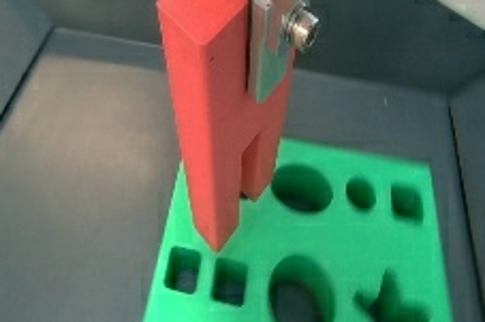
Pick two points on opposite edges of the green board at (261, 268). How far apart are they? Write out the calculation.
Physical size ≈ 23.1 cm
Edges: (157, 268), (443, 268)
Apparent size = 443 - 157 = 286 px
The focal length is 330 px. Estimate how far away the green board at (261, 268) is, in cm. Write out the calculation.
Depth = focal length * physical size / apparent size = 330 * 23.1 / 286 = 26.7 cm
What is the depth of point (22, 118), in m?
0.41
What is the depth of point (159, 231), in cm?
33.9
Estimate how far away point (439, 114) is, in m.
0.39
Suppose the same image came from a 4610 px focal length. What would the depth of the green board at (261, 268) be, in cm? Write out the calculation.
Depth = focal length * physical size / apparent size = 4610 * 23.1 / 286 = 372.3 cm
